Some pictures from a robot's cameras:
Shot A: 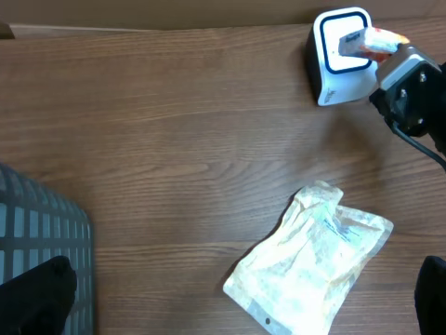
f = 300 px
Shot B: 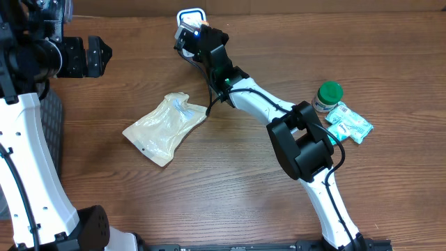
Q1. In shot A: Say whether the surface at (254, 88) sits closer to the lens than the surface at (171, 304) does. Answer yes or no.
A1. no

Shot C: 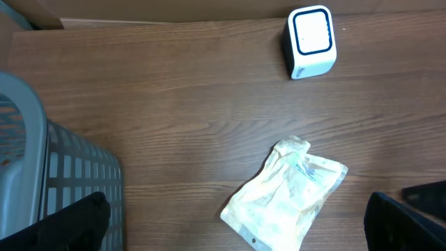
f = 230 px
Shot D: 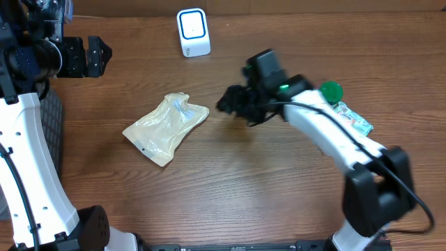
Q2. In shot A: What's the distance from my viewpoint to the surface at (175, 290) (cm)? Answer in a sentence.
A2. Looking through the camera, the surface at (175, 290) is about 44.6 centimeters away.

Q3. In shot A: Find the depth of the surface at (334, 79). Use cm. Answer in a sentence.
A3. The surface at (334, 79) appears at a camera distance of 45.1 centimeters.

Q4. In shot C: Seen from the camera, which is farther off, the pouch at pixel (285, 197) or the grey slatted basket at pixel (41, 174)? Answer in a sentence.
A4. Between the pouch at pixel (285, 197) and the grey slatted basket at pixel (41, 174), the greater distance from the camera belongs to the pouch.

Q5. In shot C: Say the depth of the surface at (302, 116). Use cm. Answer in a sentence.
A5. The depth of the surface at (302, 116) is 49.1 centimeters.

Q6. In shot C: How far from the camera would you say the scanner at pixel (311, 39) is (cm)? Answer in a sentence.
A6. The camera's distance to the scanner at pixel (311, 39) comes out to 45.1 centimeters.

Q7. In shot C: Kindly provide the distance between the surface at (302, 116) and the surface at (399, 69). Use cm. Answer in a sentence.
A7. The distance of the surface at (302, 116) from the surface at (399, 69) is about 25.8 centimeters.

